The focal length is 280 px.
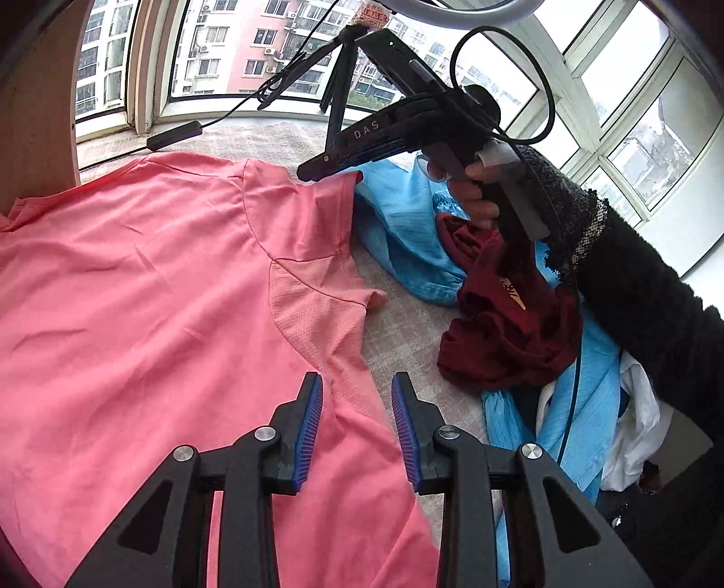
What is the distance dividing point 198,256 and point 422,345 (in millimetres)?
191

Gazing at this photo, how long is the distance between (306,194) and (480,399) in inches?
9.58

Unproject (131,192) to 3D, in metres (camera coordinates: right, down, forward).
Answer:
(-0.211, -0.104, 0.178)

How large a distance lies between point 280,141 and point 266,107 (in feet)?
0.30

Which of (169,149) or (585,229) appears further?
(169,149)

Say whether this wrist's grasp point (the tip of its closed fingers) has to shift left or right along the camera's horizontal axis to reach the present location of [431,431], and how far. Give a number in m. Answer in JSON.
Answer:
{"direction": "right", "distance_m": 0.023}

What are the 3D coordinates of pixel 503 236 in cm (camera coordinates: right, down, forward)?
(12.0, -5.6, 20.2)

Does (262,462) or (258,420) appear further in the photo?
(258,420)

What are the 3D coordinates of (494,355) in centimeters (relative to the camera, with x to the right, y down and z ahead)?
(11.2, 4.2, 20.6)

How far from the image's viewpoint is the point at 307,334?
0.18 meters

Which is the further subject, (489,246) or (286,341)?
(489,246)

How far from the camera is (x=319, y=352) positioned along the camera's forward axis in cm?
17.6

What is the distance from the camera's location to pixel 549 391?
0.20m

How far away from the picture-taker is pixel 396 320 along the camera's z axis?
0.23 m

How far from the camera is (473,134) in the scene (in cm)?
15.7

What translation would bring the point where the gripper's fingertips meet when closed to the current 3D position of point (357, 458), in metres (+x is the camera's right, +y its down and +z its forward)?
(0.000, 0.053, 0.011)

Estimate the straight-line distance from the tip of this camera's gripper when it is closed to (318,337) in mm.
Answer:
58

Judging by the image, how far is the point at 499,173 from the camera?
0.539 feet

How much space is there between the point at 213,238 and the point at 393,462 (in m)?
0.20

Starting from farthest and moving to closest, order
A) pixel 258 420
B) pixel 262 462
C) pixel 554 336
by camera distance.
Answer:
pixel 554 336
pixel 258 420
pixel 262 462

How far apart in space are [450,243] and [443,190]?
0.427ft

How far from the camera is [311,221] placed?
0.22 m

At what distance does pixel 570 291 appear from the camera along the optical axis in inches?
7.87

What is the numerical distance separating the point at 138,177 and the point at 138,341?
17.5 centimetres

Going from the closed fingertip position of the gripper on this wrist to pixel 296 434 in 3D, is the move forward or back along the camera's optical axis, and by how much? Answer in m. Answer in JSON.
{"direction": "back", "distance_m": 0.051}

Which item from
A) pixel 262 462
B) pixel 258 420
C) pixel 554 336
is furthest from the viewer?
pixel 554 336

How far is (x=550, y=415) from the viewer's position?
187mm
